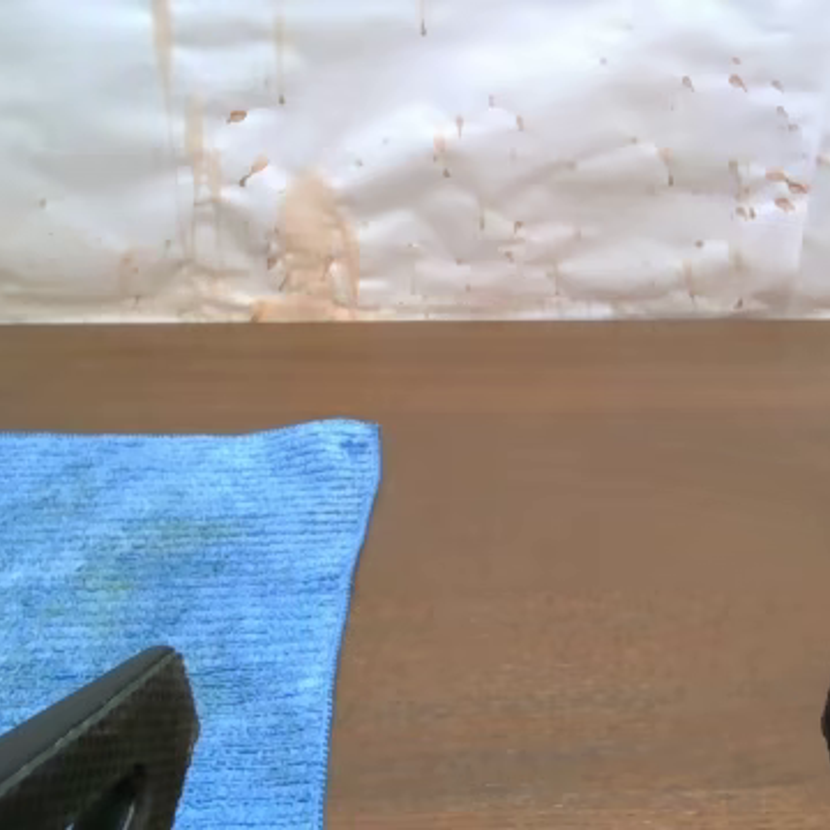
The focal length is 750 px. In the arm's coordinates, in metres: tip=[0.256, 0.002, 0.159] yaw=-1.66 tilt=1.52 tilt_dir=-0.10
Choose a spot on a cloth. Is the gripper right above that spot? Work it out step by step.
Cloth: pixel (8, 556)
Spot straight below the gripper: below the image
Error right in the image ≈ -0.240 m
Error up in the image ≈ 0.194 m
Image right, in the arm's axes = (cos(yaw), sin(yaw)) = (cos(-1.66), sin(-1.66)) = (-0.089, -0.996)
Image up, in the arm's axes = (-sin(yaw), cos(yaw)) = (0.996, -0.089)
Move = error right · image right + error up · image up = -0.240 · (-0.089, -0.996) + 0.194 · (0.996, -0.089) = (0.215, 0.222) m
New position = tip + move = (0.256, 0.002) + (0.215, 0.222) = (0.471, 0.224) m
Distance to move = √(0.215² + 0.222²) = 0.309 m
Lined up (within 0.02 m)? 0.309 ≥ 0.02, so no
